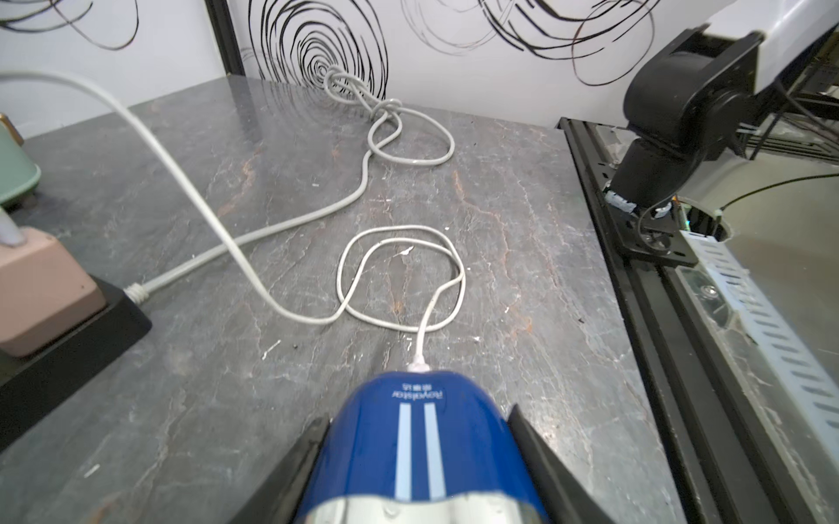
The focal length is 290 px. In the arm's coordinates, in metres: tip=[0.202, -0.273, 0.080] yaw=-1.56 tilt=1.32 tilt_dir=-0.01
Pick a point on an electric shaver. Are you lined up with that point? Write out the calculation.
Electric shaver: at (417, 444)
Going straight down, the gripper lands at: (417, 430)
Error right in the picture: about -0.001 m
Error up in the picture: about -0.011 m
Picture right, in the arm's axes = (cos(yaw), sin(yaw)) = (cos(-1.56), sin(-1.56)) = (0.011, -1.000)
Picture up, in the arm's axes = (-sin(yaw), cos(yaw)) = (1.000, 0.011)
Move = error right * picture right + error up * picture up = -0.001 * (0.011, -1.000) + (-0.011) * (1.000, 0.011) = (-0.011, 0.001) m
Goal = tip + move = (0.202, -0.273) + (-0.011, 0.001) = (0.191, -0.272) m
Distance to move = sqrt((-0.011)^2 + 0.001^2) = 0.011 m
Lined up (within 0.02 m)? 0.011 < 0.02, so yes
